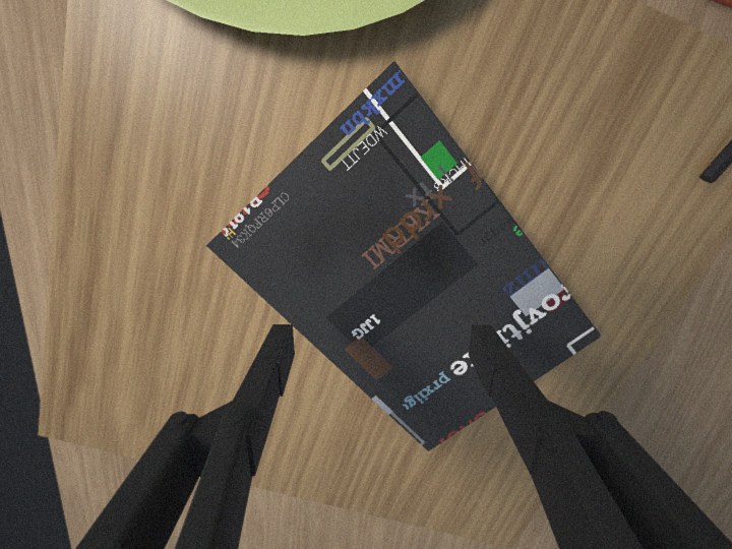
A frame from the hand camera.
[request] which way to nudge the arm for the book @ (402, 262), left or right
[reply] right
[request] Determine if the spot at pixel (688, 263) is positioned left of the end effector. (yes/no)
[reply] No.
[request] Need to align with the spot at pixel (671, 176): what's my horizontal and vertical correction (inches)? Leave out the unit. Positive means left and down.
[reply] [-6.5, -2.3]
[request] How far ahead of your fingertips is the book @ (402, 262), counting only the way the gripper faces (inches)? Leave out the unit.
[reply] 1.9
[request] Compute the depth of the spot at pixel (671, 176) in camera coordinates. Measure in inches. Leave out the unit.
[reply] 8.1
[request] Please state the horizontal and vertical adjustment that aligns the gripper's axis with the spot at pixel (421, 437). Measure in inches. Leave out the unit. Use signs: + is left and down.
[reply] [-1.2, 4.0]
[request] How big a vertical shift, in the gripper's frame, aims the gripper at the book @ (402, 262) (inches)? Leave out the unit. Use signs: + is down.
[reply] -0.7
